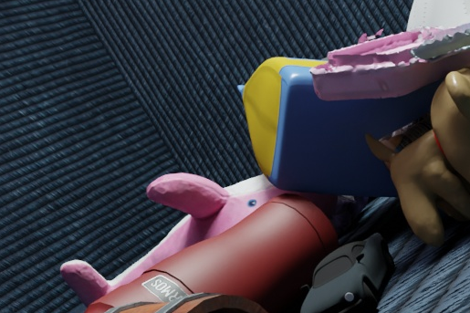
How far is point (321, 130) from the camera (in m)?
0.687
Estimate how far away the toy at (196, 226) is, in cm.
74.4
